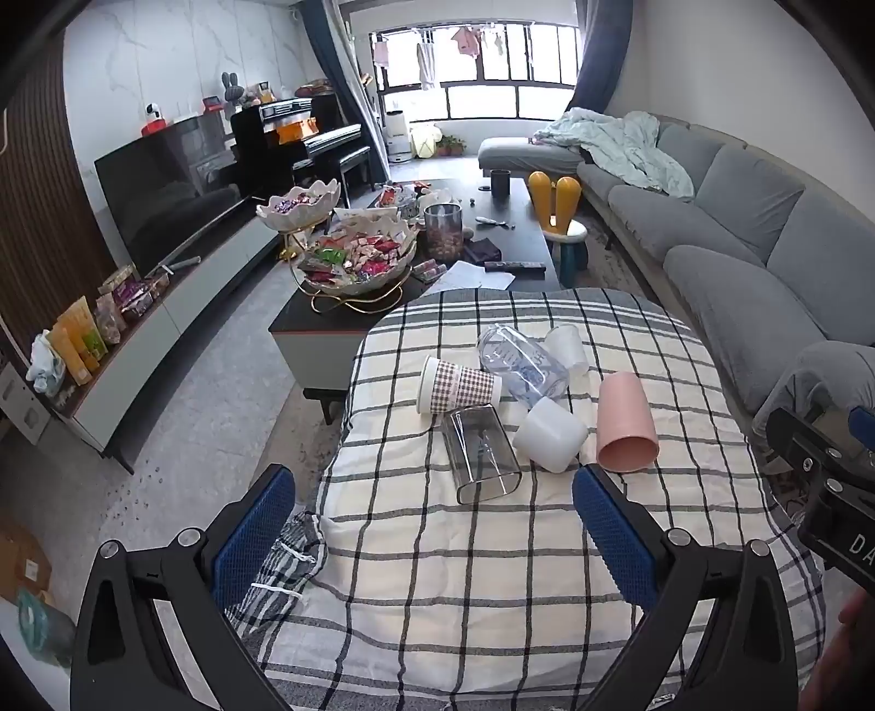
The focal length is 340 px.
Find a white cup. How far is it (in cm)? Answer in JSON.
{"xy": [551, 435], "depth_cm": 32.1}
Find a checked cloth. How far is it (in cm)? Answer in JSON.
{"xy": [436, 603], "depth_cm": 26.3}
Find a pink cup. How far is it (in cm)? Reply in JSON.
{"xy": [639, 448], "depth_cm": 32.1}
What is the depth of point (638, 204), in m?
1.175
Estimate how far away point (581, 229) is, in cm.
131.1
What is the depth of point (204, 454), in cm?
98.3
